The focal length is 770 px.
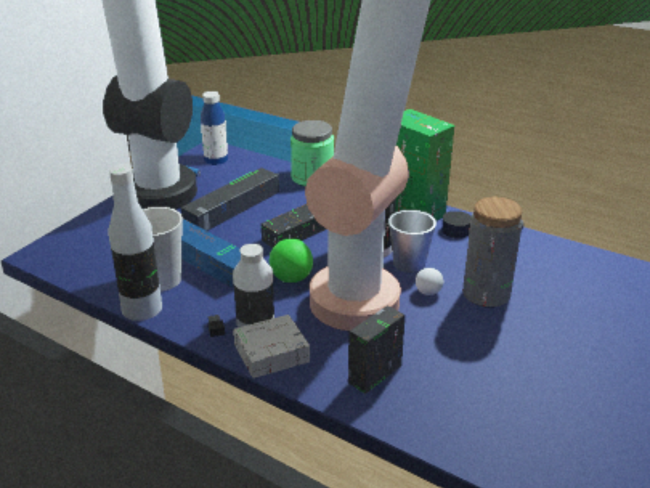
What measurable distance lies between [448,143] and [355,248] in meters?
0.322

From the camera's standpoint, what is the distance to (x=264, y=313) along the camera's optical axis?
1.063 metres

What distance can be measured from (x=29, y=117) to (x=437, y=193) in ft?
2.724

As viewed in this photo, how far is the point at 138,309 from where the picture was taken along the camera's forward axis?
1087mm

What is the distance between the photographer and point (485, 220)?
106.0cm

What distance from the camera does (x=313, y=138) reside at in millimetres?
1378

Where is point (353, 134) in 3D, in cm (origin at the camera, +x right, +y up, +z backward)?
(3.3, 13.4, -94.5)

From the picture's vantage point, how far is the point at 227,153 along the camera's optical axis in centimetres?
152.3

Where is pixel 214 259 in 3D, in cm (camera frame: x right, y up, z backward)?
(-17.0, -2.3, -116.6)

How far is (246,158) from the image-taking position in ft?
5.046

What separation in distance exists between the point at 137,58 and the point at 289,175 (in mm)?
386

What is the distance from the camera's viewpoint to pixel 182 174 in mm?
1406

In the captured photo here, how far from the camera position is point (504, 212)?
1064 mm

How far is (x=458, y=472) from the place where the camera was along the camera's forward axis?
0.880 metres

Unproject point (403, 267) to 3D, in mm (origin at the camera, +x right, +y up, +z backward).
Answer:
(118, -35, -1201)
